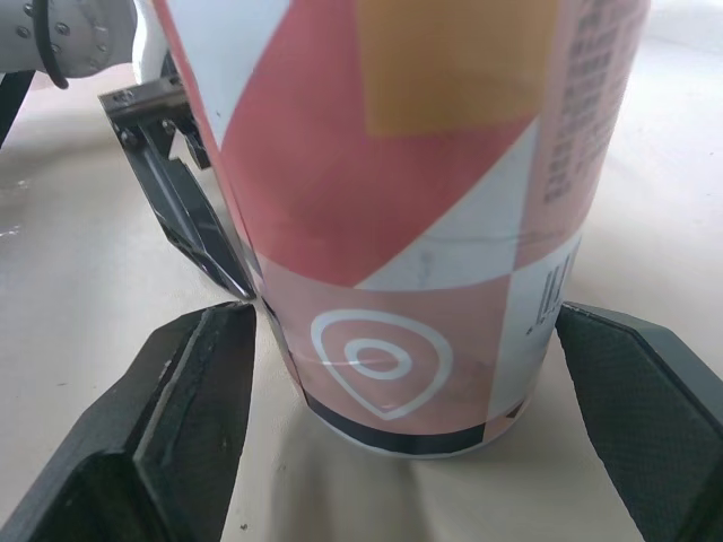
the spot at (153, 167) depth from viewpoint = 143 millimeters
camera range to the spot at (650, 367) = 67 millimeters
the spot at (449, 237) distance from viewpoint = 55 millimeters
